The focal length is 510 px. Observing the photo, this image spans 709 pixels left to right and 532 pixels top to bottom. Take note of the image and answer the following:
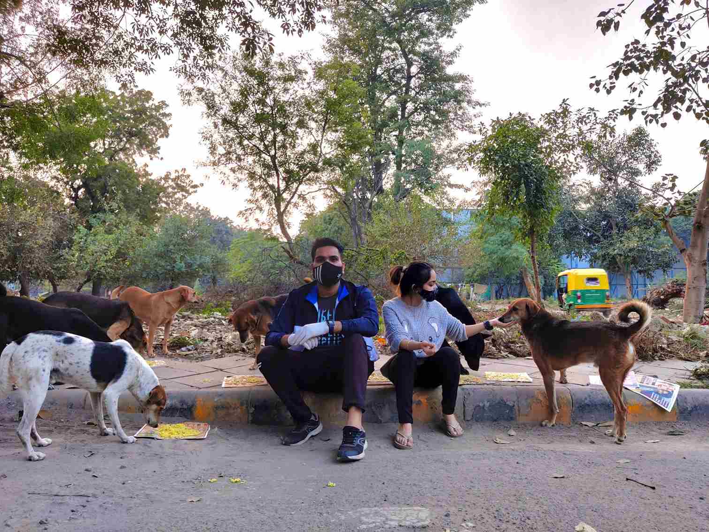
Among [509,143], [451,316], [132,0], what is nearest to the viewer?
[451,316]

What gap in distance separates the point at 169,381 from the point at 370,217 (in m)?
20.4

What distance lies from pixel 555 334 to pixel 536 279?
860 centimetres

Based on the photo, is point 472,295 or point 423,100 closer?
point 472,295

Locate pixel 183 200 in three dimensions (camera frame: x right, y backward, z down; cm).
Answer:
(-1073, -3171, -410)

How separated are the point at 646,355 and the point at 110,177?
27.2 m

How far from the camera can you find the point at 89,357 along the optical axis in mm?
3706

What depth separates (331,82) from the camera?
16.9 meters

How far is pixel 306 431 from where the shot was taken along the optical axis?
4.09m

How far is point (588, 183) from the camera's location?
30523 millimetres

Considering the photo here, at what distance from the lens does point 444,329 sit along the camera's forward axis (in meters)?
4.42

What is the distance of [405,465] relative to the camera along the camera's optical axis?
346cm

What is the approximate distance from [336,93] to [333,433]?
14385mm

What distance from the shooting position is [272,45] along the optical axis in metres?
8.03

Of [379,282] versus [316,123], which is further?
[316,123]

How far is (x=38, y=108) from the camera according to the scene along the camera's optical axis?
1007 centimetres

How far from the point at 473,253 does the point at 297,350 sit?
2131 centimetres

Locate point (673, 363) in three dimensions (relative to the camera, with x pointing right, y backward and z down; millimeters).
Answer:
(4134, -6572, 1263)

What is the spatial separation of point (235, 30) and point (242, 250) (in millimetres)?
15662

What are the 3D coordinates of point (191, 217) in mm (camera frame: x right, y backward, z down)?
(-9109, -28402, -2725)

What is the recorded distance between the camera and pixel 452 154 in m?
27.5

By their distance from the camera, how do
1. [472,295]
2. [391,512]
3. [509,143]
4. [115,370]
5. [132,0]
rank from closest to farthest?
[391,512]
[115,370]
[132,0]
[509,143]
[472,295]

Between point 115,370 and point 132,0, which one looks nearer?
point 115,370
